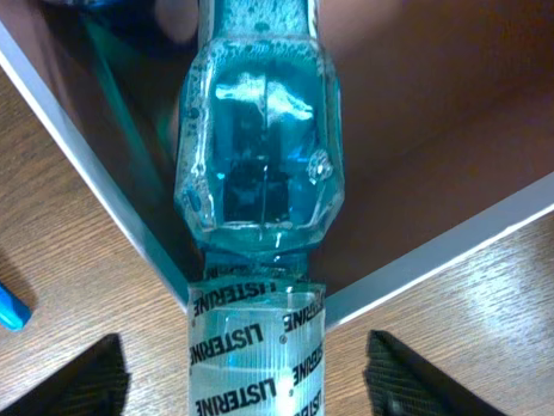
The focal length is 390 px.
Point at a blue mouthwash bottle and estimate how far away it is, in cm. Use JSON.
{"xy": [258, 181], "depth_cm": 7.6}
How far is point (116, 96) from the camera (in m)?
0.153
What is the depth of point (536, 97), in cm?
16.5
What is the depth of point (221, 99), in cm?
7.5
